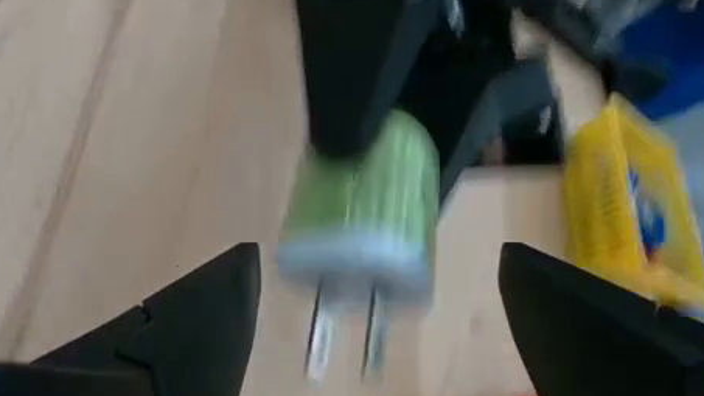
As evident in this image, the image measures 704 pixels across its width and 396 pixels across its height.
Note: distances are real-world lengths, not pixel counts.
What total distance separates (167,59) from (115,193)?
2.86 inches

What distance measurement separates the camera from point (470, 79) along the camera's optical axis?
0.528 feet

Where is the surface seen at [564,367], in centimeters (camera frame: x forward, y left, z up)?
(8.5, -3.5, -2.8)

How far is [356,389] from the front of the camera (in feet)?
0.839

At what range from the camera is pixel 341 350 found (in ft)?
0.831

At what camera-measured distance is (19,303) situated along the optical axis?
0.168 m

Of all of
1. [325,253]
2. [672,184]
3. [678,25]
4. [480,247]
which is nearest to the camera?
[325,253]

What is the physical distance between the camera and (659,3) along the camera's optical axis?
2.713 m

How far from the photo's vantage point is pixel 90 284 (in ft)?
0.604

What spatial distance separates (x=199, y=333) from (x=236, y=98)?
0.649ft

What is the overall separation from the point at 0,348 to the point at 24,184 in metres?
0.057

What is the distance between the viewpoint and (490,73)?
0.161 m

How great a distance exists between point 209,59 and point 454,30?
0.134m

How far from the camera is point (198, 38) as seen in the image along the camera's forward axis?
249mm

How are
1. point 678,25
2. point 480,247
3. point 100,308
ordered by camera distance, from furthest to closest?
point 678,25 > point 480,247 > point 100,308

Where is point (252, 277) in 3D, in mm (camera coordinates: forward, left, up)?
(98, 19, -15)

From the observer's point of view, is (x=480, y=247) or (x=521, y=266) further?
(x=480, y=247)

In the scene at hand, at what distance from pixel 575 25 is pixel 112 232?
1.722 ft

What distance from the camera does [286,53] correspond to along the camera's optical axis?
284mm

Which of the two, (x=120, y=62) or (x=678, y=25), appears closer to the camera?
(x=120, y=62)

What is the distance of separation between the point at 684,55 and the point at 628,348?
3.009m

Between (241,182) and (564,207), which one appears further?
(564,207)

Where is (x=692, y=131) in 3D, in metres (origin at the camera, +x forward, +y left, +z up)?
(3.304, -2.177, 0.431)
